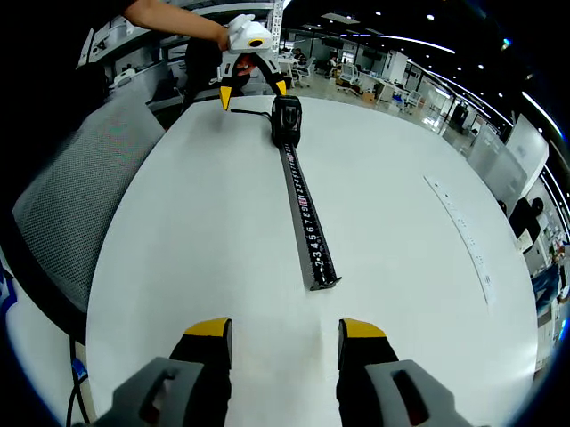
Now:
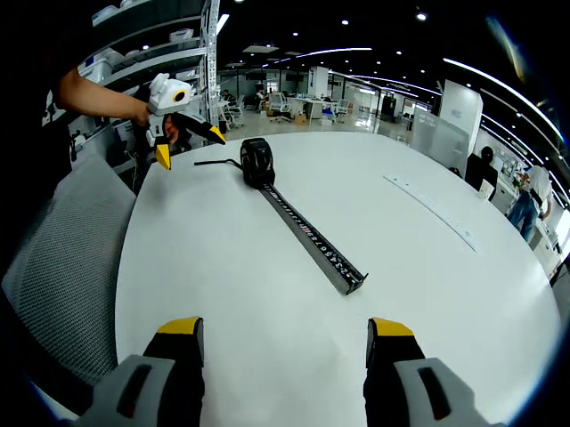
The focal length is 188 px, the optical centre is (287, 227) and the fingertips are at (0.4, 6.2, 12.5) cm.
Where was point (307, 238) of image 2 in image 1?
[298, 213]
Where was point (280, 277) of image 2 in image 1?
[260, 248]
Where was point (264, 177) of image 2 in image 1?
[287, 136]
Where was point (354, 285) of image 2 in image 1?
[322, 283]
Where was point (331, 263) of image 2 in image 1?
[309, 249]
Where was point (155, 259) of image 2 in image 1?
[155, 198]
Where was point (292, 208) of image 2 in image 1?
[301, 176]
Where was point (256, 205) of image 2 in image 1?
[268, 164]
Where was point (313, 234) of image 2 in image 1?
[309, 210]
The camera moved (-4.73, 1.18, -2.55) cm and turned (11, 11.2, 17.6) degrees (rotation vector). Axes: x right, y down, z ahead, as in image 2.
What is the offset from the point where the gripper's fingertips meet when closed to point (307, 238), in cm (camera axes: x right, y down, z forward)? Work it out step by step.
Same point in image 1: (298, 213)
Lens distortion: small
Without the rotation = (298, 213) rotated by (-11, -11.2, -17.6) degrees = (262, 252)
Shift in x = 262 - 307 = -45 px
Pixels from centre = 262 - 287 = -25 px
Depth = (focal length * move right - pixels from centre * move ahead) / shift = (188 * (-4.73) - (-25) * (-2.55)) / (-45) = (-889.24 - 63.75) / (-45) = -952.99 / (-45) = 21.2 cm
Right of the camera = (x - centre x) * depth / focal length = (307 - 287) * 21.2 / 188 = 2.3 cm
Down from the camera = (y - centre y) * depth / focal length = (238 - 227) * 21.2 / 188 = 1.2 cm
Offset = (right, down, depth) - fingertips = (2.3, 1.2, 21.2) - (0.4, 6.2, 12.5) = (1.9, -5.0, 8.7) cm
Between the fingers? no
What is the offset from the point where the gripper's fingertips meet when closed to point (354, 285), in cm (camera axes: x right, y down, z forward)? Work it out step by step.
Same point in image 1: (322, 283)
Lens distortion: small
Without the rotation = (322, 283) rotated by (-11, -11.2, -17.6) degrees = (308, 314)
Shift in x = 308 - 354 = -46 px
Pixels from centre = 308 - 287 = 21 px
Depth = (focal length * move right - pixels from centre * move ahead) / shift = (188 * (-4.73) - 21 * (-2.55)) / (-46) = (-889.24 - (-53.55)) / (-46) = -835.69 / (-46) = 18.2 cm
Right of the camera ≈ 7.0 cm
Down from the camera ≈ 6.1 cm
Offset = (right, down, depth) - fingertips = (7.0, 6.1, 18.2) - (0.4, 6.2, 12.5) = (6.6, -0.1, 5.7) cm
Between the fingers? no
